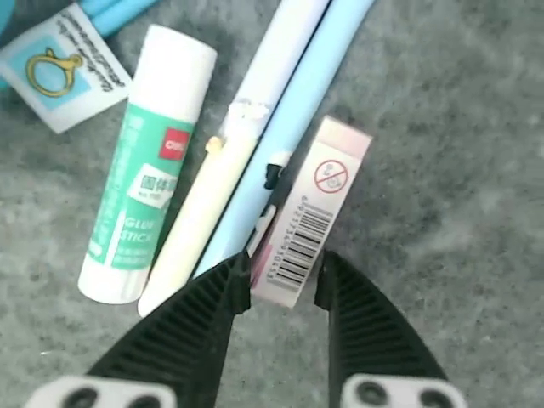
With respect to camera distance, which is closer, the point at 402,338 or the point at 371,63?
the point at 402,338

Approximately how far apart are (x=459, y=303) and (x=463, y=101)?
73 mm

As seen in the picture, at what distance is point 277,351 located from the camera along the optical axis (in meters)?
0.147

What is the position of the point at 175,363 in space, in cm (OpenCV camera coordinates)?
(-2.3, 3.5, 8.4)

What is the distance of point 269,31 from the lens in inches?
4.72

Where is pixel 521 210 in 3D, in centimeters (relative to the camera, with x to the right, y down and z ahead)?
(8.6, 0.2, 13.8)

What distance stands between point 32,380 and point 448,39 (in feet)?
0.645

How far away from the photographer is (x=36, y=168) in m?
0.132

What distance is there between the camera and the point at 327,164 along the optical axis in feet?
0.397

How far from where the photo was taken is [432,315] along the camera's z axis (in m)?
0.144

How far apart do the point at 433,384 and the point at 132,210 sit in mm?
93

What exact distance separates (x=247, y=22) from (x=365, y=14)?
3.8cm

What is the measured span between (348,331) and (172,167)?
7.1cm

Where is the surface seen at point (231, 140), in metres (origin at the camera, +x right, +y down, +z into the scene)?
(-0.016, -0.021, 0.124)

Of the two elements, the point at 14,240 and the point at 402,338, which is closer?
the point at 402,338

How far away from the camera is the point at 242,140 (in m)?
0.124

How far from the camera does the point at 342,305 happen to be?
102 mm

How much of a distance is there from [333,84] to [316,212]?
0.043 metres

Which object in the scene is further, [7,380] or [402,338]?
[7,380]

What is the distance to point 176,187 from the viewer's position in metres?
0.134

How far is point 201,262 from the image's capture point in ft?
0.443
